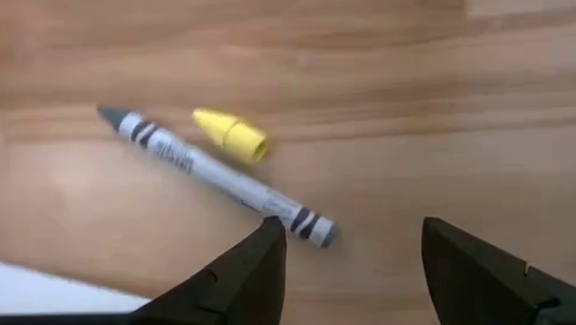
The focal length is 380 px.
The grey crayon near x=216, y=177 appears at a camera distance of 13cm.
The surface at x=233, y=45 appears at a camera distance of 12cm.
The surface at x=46, y=14 appears at a camera distance of 14cm.
The surface at x=222, y=262 appears at a camera distance of 8cm.
The surface at x=127, y=305 appears at a camera distance of 14cm.
The surface at x=185, y=39 appears at a camera distance of 13cm.
